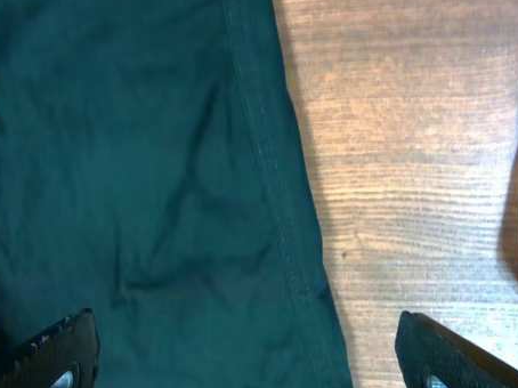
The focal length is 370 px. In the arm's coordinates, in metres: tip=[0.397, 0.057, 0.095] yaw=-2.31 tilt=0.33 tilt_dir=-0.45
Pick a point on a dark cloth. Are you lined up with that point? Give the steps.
Dark cloth: pixel (103, 188)
Spot straight below the gripper: (275, 237)
Gap right in the picture ≈ -0.097 m
Gap up in the picture ≈ 0.024 m
Picture right, in the arm's axes = (cos(yaw), sin(yaw)) = (cos(-2.31), sin(-2.31)) = (-0.674, -0.739)
Picture up, in the arm's axes = (-sin(yaw), cos(yaw)) = (0.739, -0.674)
Move = gap right · picture right + gap up · picture up = -0.097 · (-0.674, -0.739) + 0.024 · (0.739, -0.674) = (0.083, 0.056) m
New position = tip + move = (0.397, 0.057) + (0.083, 0.056) = (0.480, 0.113) m
Length of the move = √(0.083² + 0.056²) = 0.100 m
Lined up (within 0.02 m)? 0.100 ≥ 0.02, so no
